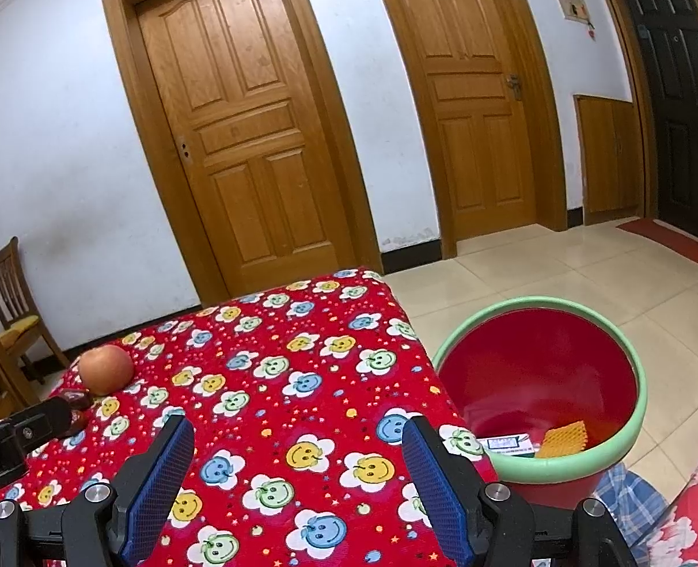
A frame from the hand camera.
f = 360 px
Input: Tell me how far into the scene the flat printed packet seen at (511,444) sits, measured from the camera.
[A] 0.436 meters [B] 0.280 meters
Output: [A] 0.436 meters
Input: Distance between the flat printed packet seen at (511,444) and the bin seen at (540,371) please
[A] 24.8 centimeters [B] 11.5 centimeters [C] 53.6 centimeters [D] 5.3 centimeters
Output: [B] 11.5 centimeters
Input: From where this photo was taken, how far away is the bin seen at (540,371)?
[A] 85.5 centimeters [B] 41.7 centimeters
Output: [B] 41.7 centimeters
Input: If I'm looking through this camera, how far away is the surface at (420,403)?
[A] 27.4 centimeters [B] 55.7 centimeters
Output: [A] 27.4 centimeters
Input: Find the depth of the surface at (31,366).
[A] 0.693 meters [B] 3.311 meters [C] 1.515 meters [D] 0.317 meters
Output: [C] 1.515 meters
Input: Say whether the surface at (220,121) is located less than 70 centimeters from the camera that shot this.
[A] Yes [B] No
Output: [B] No
